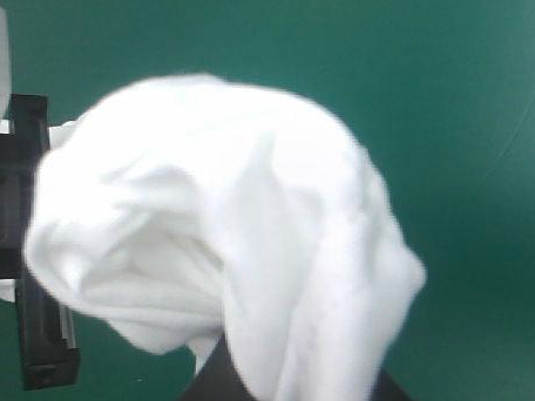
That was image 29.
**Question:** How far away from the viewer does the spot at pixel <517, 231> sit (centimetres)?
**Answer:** 22.4 cm.

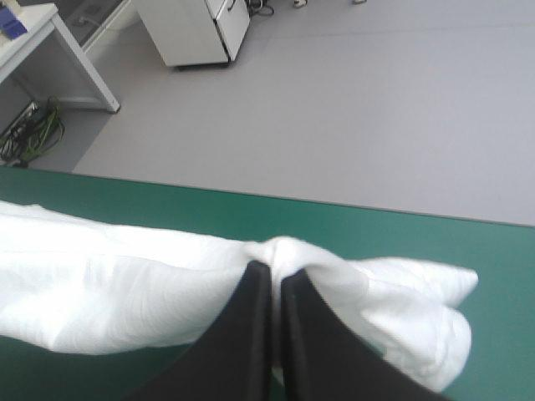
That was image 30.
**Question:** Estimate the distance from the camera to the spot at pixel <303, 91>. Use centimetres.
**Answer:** 144.4 cm.

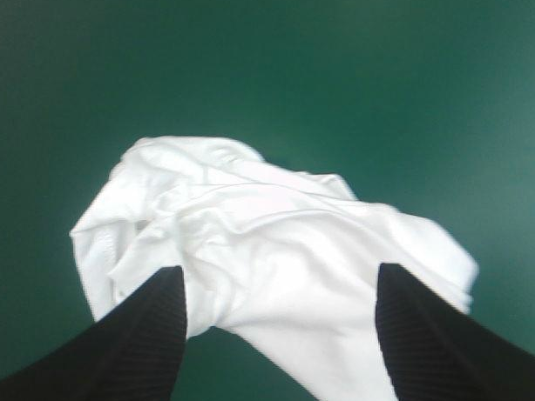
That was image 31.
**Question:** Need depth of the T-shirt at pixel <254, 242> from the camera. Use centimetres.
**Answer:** 30.2 cm.

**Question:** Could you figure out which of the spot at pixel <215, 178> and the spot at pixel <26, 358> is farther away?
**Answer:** The spot at pixel <26, 358>.

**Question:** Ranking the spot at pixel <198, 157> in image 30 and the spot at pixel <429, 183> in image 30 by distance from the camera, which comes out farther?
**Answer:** The spot at pixel <198, 157> in image 30.

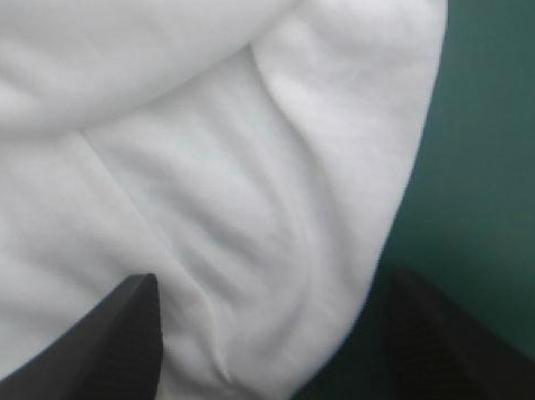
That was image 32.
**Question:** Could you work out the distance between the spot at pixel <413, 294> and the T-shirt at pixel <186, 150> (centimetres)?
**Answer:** 5.4 cm.

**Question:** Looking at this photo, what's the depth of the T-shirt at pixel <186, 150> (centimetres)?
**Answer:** 11.6 cm.

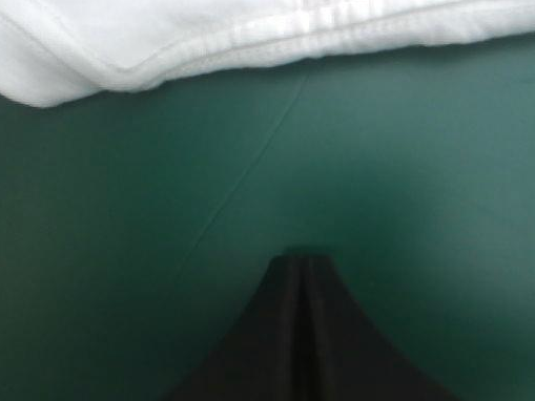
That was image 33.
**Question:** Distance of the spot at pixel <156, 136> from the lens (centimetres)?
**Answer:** 12.7 cm.

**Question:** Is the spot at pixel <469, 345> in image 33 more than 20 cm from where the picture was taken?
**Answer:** No.

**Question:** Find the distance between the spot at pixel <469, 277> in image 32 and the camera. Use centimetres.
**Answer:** 11.8 cm.

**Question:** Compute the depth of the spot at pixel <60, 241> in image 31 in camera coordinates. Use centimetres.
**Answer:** 40.6 cm.

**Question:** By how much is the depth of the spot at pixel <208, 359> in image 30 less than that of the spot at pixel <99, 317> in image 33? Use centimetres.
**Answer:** 5.9 cm.

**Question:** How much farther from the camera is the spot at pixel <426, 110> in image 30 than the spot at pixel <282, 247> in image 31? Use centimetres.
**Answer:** 92.0 cm.

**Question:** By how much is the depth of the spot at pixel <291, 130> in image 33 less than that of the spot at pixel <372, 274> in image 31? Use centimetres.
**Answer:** 15.2 cm.

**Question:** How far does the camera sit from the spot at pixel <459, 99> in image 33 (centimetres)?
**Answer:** 11.4 cm.

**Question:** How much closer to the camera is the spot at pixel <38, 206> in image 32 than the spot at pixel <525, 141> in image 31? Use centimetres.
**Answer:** 12.7 cm.

